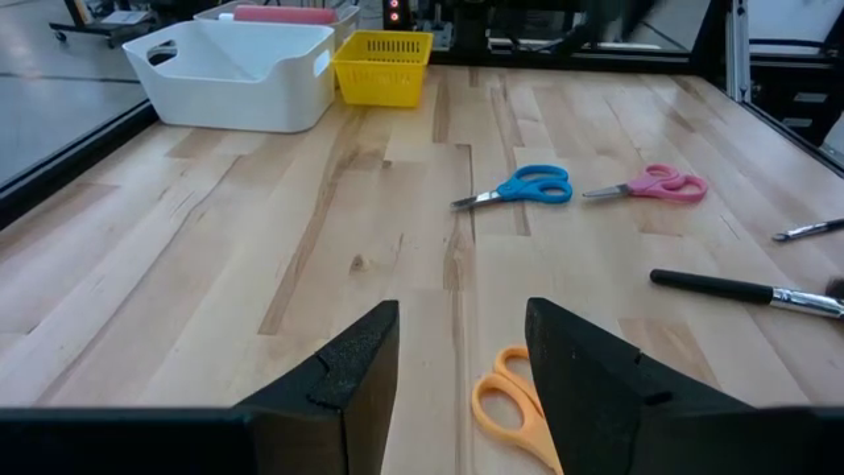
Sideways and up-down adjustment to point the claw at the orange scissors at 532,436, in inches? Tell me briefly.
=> 1.6 in right and 3.8 in down, then it's aligned.
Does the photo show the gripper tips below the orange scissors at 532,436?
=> No.
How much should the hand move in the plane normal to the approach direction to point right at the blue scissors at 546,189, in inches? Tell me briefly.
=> It's 3.9 in right and 1.2 in down.
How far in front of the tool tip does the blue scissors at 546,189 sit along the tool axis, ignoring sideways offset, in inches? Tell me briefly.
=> Estimated 11.2 in.
